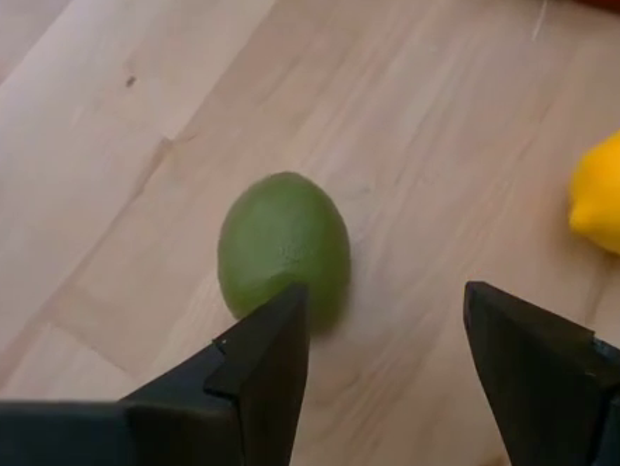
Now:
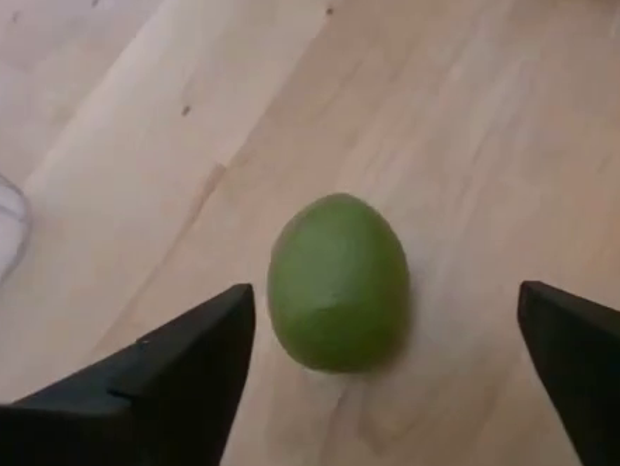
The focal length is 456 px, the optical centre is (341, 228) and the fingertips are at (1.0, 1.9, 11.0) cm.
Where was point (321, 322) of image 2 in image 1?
[269, 290]
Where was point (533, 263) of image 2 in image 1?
[458, 240]
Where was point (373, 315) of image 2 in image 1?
[318, 284]
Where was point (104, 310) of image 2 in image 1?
[43, 282]
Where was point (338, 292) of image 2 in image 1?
[286, 264]
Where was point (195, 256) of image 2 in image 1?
[141, 228]
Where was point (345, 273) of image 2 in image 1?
[293, 246]
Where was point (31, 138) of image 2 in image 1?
out of view
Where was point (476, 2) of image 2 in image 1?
out of view
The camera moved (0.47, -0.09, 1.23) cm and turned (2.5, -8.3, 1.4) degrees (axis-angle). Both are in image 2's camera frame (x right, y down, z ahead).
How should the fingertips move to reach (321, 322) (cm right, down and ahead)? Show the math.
Match in image 1: (269, 290)
Lens distortion: small
Corrected for the turn = (269, 290) rotated by (-2.5, 8.3, -1.4) degrees = (337, 310)
Disparity in x = 337 - 321 = 16 px
Pixels from centre = 337 - 341 = -4 px
Depth = (focal length * move right - pixels from centre * move ahead) / disparity = (456 * 0.47 - (-4) * 1.23) / 16 = (214.32 - (-4.92)) / 16 = 219.24 / 16 = 13.7 cm
Right of the camera = (x - centre x) * depth / focal length = (321 - 341) * 13.7 / 456 = -0.6 cm
Down from the camera = (y - centre y) * depth / focal length = (322 - 228) * 13.7 / 456 = 2.8 cm
From the fingertips = (right, down, depth) - fingertips = (-0.6, 2.8, 13.7) - (1.0, 1.9, 11.0) = (-1.6, 0.9, 2.7) cm
Between the fingers? no
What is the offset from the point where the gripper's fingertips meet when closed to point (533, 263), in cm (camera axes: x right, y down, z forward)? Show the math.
Match in image 1: (458, 240)
Lens distortion: small
Corrected for the turn = (458, 240) rotated by (-2.5, 8.3, -1.4) degrees = (533, 257)
Disparity in y = 257 - 263 = -6 px, too small to triangulate
Estimated depth ~ 17.0 cm
Right of the camera = (x - centre x) * depth / focal length = (533 - 341) * 17.0 / 456 = 7.2 cm
Down from the camera = (y - centre y) * depth / focal length = (263 - 228) * 17.0 / 456 = 1.3 cm
From the fingertips = (right, down, depth) - fingertips = (7.2, 1.3, 17.0) - (1.0, 1.9, 11.0) = (6.2, -0.6, 6.0) cm
Between the fingers? no
